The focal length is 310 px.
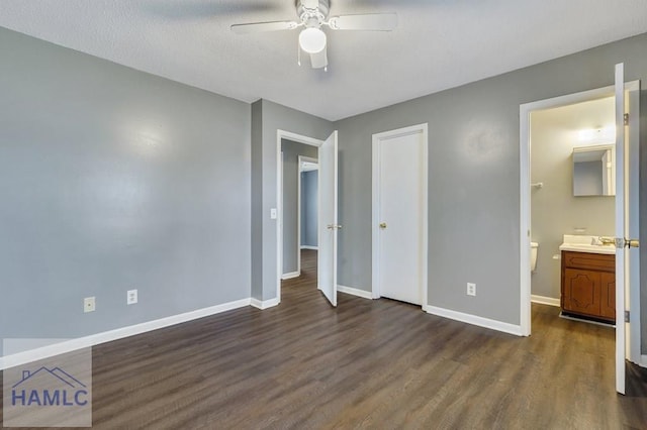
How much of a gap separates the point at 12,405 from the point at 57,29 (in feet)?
8.13

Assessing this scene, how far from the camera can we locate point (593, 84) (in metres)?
2.42

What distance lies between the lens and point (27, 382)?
6.63ft

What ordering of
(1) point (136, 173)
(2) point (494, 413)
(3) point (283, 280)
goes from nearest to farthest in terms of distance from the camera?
(2) point (494, 413) → (1) point (136, 173) → (3) point (283, 280)

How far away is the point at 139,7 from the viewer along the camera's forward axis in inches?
77.1

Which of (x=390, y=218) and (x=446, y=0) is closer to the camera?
(x=446, y=0)

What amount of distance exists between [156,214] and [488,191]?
3.23m

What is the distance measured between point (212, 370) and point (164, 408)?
1.44 ft

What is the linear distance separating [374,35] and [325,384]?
2.47 m

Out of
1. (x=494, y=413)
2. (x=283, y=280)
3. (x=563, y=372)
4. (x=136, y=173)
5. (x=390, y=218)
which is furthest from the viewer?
(x=283, y=280)

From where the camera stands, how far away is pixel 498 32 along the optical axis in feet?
7.27

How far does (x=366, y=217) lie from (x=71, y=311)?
314 centimetres

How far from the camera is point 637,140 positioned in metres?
2.21

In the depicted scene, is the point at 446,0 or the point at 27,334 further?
the point at 27,334

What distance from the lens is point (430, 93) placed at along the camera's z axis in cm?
337

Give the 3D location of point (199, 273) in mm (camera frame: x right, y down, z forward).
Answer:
(-1317, 618, 3246)

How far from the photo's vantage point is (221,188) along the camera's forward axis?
3.44m

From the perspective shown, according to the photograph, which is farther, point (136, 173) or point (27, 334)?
point (136, 173)

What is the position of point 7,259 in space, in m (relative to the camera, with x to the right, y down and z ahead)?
(-2.27, 0.32, 2.19)

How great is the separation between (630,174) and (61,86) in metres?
4.41

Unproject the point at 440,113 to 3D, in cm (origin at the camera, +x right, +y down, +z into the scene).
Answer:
(127, -111, 332)

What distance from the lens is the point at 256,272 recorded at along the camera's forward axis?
11.9 feet

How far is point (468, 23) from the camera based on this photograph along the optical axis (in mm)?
2115
